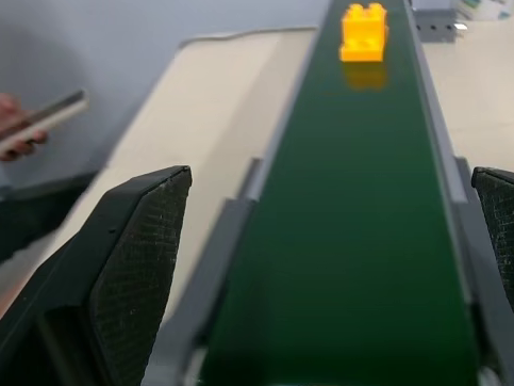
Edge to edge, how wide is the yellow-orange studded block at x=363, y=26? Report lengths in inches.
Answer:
I'd estimate 1.3 inches.
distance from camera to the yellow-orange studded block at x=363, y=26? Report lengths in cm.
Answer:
31.1 centimetres from the camera.
